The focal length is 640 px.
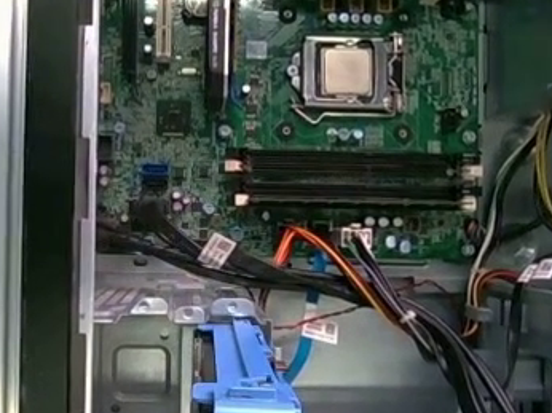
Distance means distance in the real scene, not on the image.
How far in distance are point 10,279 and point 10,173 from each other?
0.070 m

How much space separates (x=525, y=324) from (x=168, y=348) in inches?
8.30

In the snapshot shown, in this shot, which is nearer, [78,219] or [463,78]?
[78,219]

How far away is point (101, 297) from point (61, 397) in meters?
0.092

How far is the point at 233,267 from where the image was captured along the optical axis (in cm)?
33.1

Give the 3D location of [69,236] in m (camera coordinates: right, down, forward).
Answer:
(-0.078, 0.011, 0.231)

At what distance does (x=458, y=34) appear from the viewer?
424 millimetres

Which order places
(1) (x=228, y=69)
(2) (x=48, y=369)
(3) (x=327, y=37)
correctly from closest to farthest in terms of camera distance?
(2) (x=48, y=369) < (1) (x=228, y=69) < (3) (x=327, y=37)

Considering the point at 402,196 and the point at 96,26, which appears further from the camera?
the point at 402,196

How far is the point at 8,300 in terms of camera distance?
39.3 centimetres

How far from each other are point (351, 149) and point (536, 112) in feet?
0.376

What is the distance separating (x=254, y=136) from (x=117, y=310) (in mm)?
172

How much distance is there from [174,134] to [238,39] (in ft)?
0.241

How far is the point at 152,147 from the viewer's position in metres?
0.390

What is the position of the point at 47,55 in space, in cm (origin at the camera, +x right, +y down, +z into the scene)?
(-8.7, -5.8, 23.2)

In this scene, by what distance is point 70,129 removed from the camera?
0.234m

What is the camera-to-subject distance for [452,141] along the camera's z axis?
420mm

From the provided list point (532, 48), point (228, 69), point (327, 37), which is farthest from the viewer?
point (327, 37)

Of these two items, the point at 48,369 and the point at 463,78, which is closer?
the point at 48,369

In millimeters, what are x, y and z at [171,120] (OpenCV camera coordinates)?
(-66, -54, 392)

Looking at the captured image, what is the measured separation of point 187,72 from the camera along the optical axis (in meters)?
0.394

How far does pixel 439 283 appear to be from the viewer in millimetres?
424

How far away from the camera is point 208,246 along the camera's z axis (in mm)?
325
